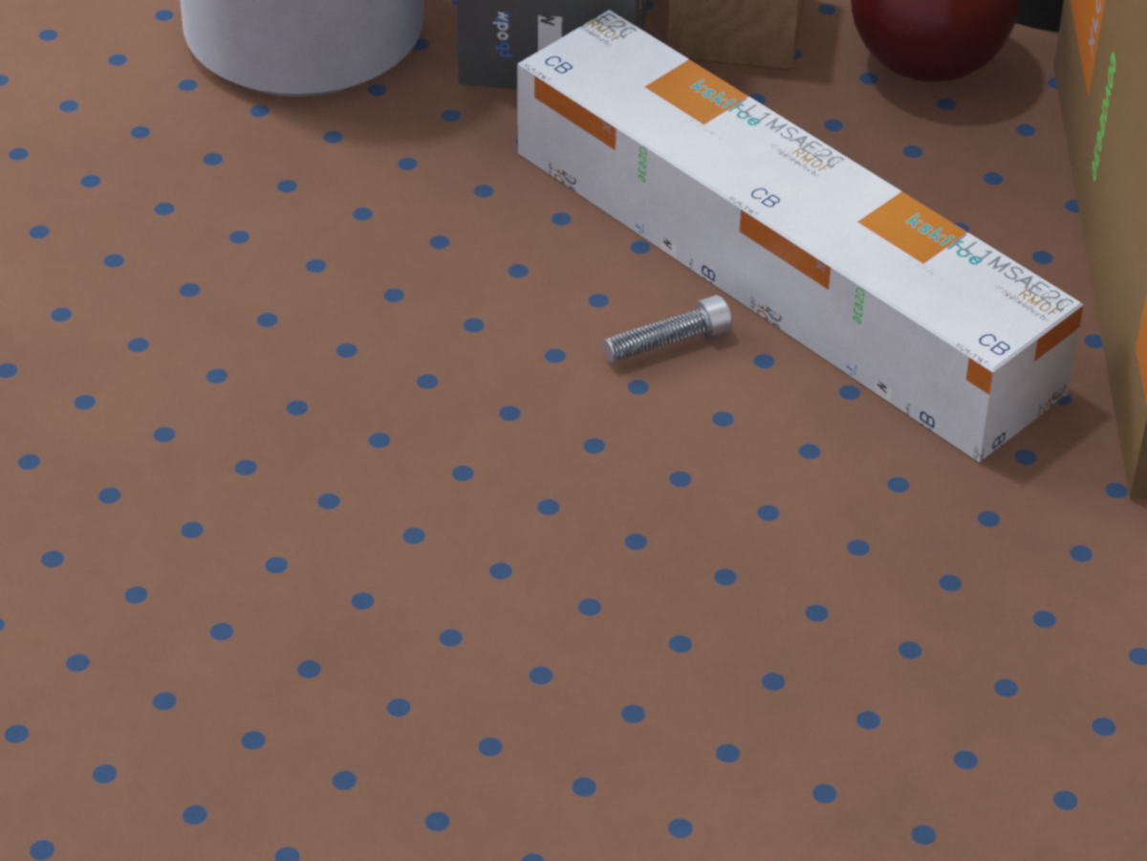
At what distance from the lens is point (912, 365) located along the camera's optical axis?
87.7 cm

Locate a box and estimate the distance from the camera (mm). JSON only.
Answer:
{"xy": [799, 233], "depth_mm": 891}

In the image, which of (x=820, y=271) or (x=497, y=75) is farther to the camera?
(x=497, y=75)

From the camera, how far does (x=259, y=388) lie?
896 mm

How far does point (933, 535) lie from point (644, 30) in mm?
253

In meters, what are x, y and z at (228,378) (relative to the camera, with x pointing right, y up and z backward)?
(-0.105, 0.016, -0.899)

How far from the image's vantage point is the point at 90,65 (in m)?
1.008

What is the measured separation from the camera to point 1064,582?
844 mm

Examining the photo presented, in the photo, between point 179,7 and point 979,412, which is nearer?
point 979,412

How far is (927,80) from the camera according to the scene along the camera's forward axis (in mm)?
993

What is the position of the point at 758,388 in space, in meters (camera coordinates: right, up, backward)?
(0.057, 0.013, -0.899)

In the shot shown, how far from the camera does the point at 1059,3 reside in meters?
1.019

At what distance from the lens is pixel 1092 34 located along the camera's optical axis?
93.6 centimetres

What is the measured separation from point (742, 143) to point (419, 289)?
0.112m

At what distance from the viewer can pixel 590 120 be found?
3.069ft

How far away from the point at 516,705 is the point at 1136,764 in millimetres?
169

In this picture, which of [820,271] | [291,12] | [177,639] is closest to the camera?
[177,639]

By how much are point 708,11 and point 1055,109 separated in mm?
122
